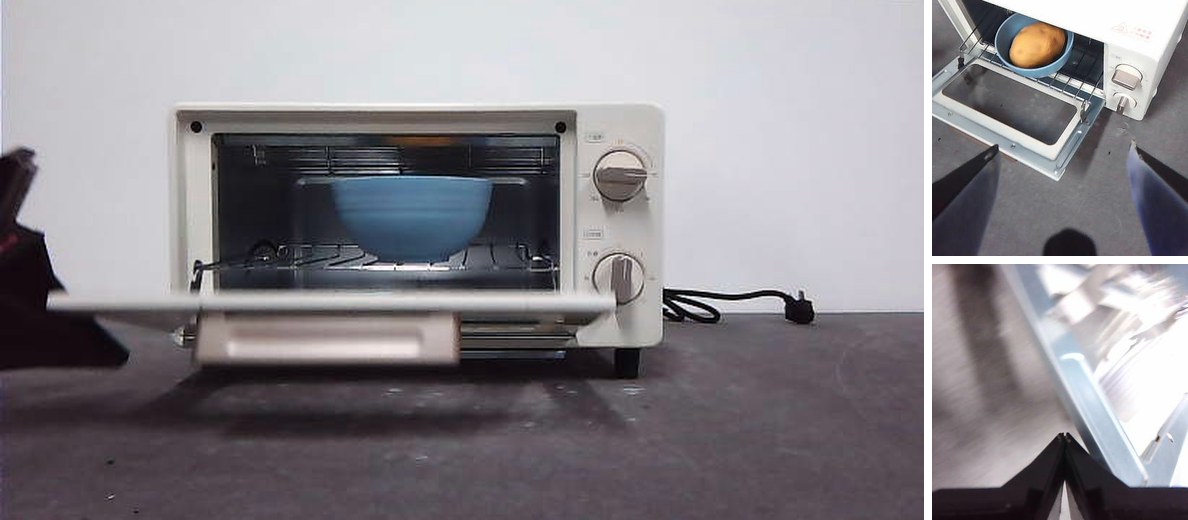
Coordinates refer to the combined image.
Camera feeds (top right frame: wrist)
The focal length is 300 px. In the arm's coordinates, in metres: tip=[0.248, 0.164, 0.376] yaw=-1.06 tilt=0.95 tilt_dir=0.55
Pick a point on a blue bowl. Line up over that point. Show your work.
Blue bowl: at (1036, 72)
Where the gripper would land: (1075, 248)
Error right in the picture ≈ -0.050 m
Error up in the picture ≈ 0.203 m
Picture right, in the arm's axes = (cos(yaw), sin(yaw)) = (cos(-1.06), sin(-1.06)) = (0.489, -0.872)
Picture up, in the arm's axes = (-sin(yaw), cos(yaw)) = (0.872, 0.489)
Move = error right · picture right + error up · picture up = -0.050 · (0.489, -0.872) + 0.203 · (0.872, 0.489) = (0.153, 0.143) m
Target = tip + move = (0.248, 0.164) + (0.153, 0.143) = (0.401, 0.307) m
Length of the move = √(0.153² + 0.143²) = 0.209 m
Already lined up (within 0.02 m)? 0.209 ≥ 0.02, so no
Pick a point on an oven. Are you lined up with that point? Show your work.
Oven: at (1072, 15)
Where the gripper would land: (1075, 248)
Error right in the picture ≈ 0.002 m
Error up in the picture ≈ 0.241 m
Picture right, in the arm's axes = (cos(yaw), sin(yaw)) = (cos(-1.06), sin(-1.06)) = (0.489, -0.872)
Picture up, in the arm's axes = (-sin(yaw), cos(yaw)) = (0.872, 0.489)
Move = error right · picture right + error up · picture up = 0.002 · (0.489, -0.872) + 0.241 · (0.872, 0.489) = (0.211, 0.116) m
Target = tip + move = (0.248, 0.164) + (0.211, 0.116) = (0.459, 0.280) m
Length of the move = √(0.211² + 0.116²) = 0.241 m
Lined up (within 0.02 m)? 0.241 ≥ 0.02, so no
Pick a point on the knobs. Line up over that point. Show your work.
Knobs: at (1126, 76)
Where the gripper would land: (1075, 248)
Error right in the picture ≈ 0.069 m
Error up in the picture ≈ 0.179 m
Picture right, in the arm's axes = (cos(yaw), sin(yaw)) = (cos(-1.06), sin(-1.06)) = (0.489, -0.872)
Picture up, in the arm's axes = (-sin(yaw), cos(yaw)) = (0.872, 0.489)
Move = error right · picture right + error up · picture up = 0.069 · (0.489, -0.872) + 0.179 · (0.872, 0.489) = (0.190, 0.027) m
Target = tip + move = (0.248, 0.164) + (0.190, 0.027) = (0.438, 0.191) m
Length of the move = √(0.190² + 0.027²) = 0.192 m
Already lined up (within 0.02 m)? 0.192 ≥ 0.02, so no
